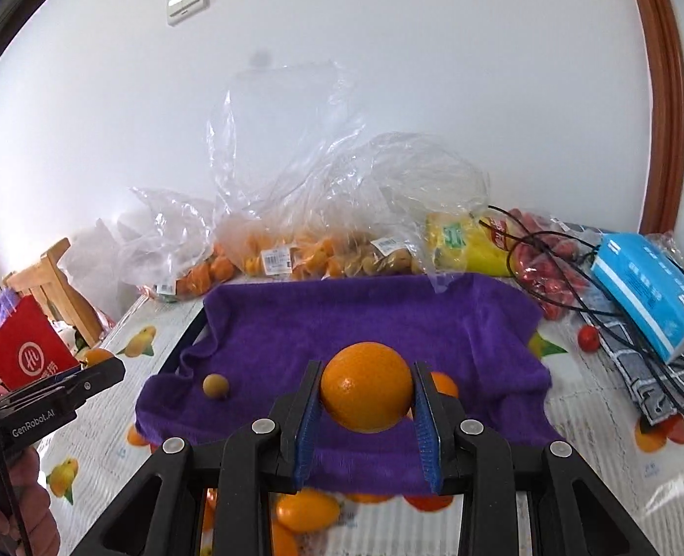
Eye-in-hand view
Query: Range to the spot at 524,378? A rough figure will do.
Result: I'd estimate 7 in.
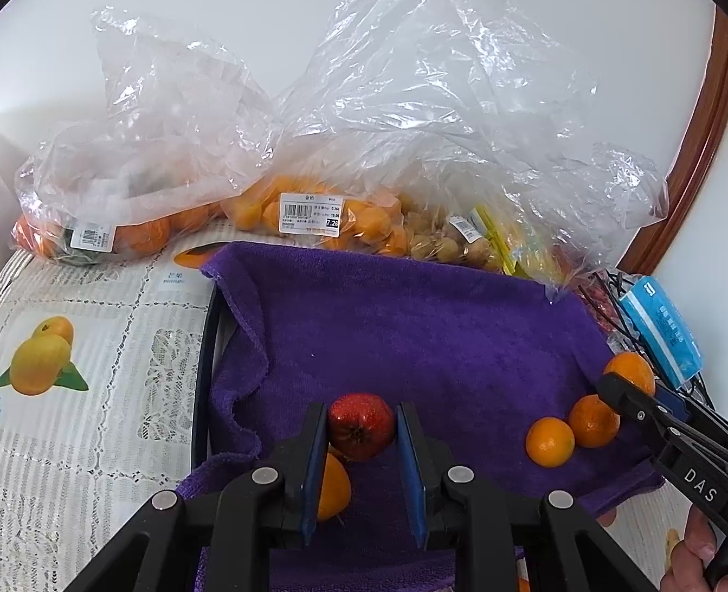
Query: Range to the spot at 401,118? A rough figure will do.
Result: I'd estimate 5 in.
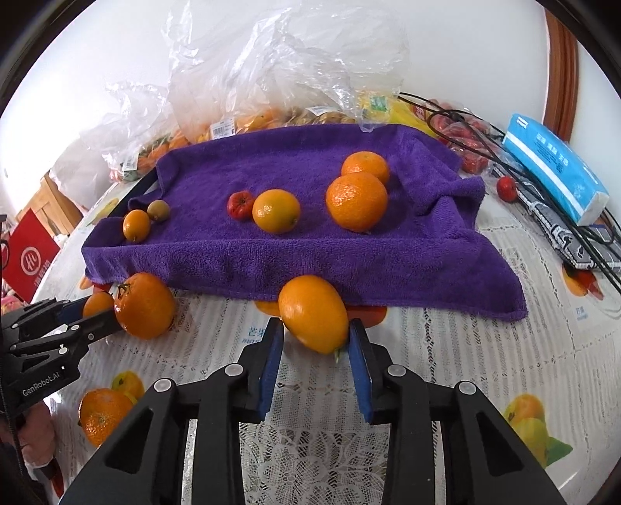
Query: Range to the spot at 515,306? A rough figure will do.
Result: I'd estimate 4 in.
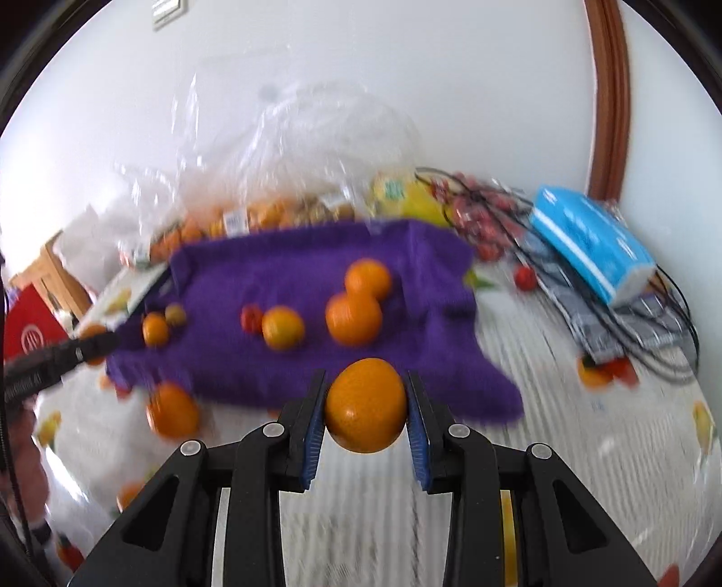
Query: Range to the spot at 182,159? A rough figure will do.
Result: I'd estimate 9 in.
